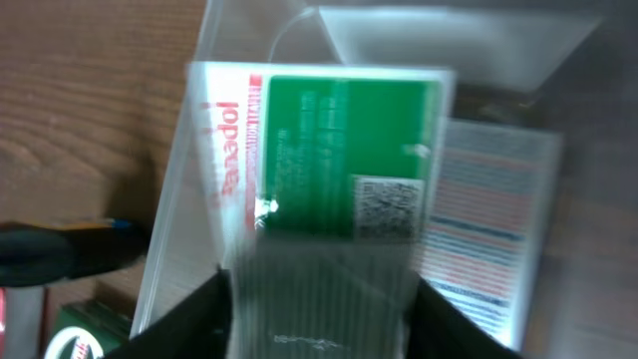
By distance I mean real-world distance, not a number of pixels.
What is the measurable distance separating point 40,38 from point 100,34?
0.071 m

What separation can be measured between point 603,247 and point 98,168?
1.017ft

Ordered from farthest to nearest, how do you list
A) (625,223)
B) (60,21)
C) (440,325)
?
(60,21)
(625,223)
(440,325)

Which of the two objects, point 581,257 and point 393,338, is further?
point 581,257

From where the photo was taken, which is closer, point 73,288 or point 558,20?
point 558,20

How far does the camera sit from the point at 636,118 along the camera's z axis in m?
0.142

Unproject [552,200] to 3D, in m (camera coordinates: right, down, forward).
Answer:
(0.110, 0.011, 0.149)

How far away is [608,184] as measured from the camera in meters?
0.143

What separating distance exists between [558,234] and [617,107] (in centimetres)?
6.3

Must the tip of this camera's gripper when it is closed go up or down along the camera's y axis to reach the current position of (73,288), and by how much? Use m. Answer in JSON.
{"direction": "down", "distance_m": 0.048}

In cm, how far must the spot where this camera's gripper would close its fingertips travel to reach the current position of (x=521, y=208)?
11.1

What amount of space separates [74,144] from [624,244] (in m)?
0.348

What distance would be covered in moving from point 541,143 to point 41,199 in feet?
1.138

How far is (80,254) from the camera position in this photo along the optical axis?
176mm

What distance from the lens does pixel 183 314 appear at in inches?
2.84

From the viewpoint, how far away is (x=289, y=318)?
7.4 centimetres

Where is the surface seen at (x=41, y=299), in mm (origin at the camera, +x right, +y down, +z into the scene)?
(-207, 91, 241)

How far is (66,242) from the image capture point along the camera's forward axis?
0.171 metres

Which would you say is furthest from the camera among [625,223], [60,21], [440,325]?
[60,21]

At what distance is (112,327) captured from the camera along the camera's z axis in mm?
204

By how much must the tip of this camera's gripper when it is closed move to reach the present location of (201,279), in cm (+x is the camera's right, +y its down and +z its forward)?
(-7.2, 3.0, 11.0)

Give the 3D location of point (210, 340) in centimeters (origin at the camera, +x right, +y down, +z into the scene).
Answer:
(-2.5, 3.9, 7.7)

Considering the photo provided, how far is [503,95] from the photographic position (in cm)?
15.9

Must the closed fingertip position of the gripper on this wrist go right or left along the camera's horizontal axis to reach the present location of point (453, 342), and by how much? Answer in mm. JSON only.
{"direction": "right", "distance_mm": 27}

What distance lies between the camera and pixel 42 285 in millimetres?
165

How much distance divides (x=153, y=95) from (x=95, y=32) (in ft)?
0.281

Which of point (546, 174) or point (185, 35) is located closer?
point (546, 174)
